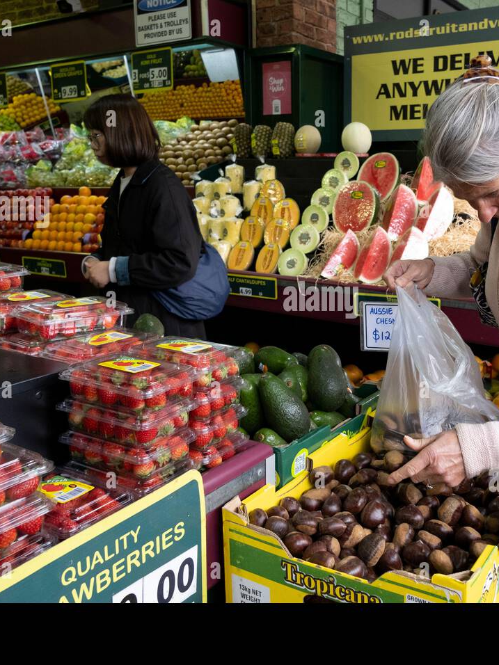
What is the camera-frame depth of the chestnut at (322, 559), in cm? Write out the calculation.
Edges: (309, 556), (335, 564)
Real size parallel to the image plane ~ 5.8 cm
Size in the image = sqrt((335 - 309)**2 + (564 - 556)**2) = 27 px
Focal length ~ 670 px
Distance = focal length * real size / size in the image = 670 * 5.8 / 27 = 143.9 cm
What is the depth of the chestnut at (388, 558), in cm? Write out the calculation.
Edges: (388, 542), (388, 571)
Real size parallel to the image plane ~ 6.3 cm
Size in the image = 571 - 542 = 29 px
Distance = focal length * real size / size in the image = 670 * 6.3 / 29 = 145.6 cm
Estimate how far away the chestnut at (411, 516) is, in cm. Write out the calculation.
Edges: (395, 518), (424, 518)
Real size parallel to the image plane ~ 7.1 cm
Size in the image = 424 - 395 = 29 px
Distance = focal length * real size / size in the image = 670 * 7.1 / 29 = 164.0 cm
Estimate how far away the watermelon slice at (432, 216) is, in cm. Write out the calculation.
Edges: (452, 194), (423, 234)
Real size parallel to the image plane ~ 27.9 cm
Size in the image = sqrt((452 - 423)**2 + (234 - 194)**2) = 49 px
Distance = focal length * real size / size in the image = 670 * 27.9 / 49 = 381.5 cm
